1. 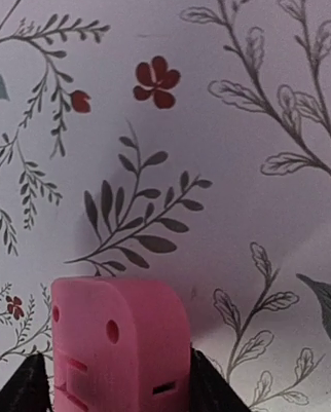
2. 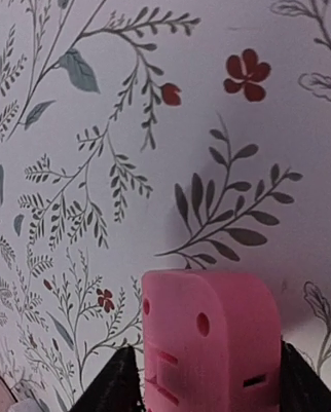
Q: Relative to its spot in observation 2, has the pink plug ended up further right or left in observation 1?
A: Left.
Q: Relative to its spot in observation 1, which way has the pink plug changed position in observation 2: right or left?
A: Right.
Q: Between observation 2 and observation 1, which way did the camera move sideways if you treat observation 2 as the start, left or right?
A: Right.
